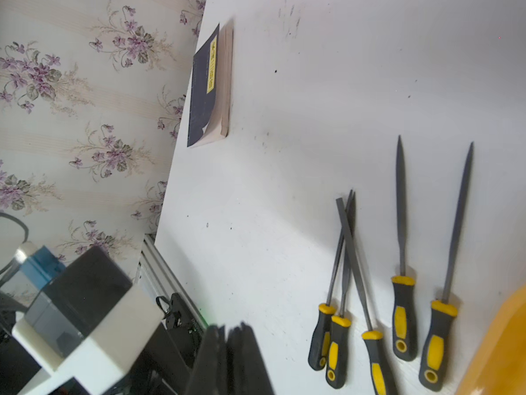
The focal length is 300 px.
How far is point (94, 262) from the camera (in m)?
0.13
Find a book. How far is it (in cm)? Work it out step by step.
Location: (213, 58)
Edge pixels: (207, 142), (214, 29)
Size in the image = sqrt((214 - 207)^2 + (142 - 29)^2) = 113 px
True size: about 19.1 cm
Distance = focal length * true size / size in the image = 300 * 19.1 / 113 = 50.7 cm
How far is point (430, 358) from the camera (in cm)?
22.4
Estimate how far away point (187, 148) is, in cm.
60.6
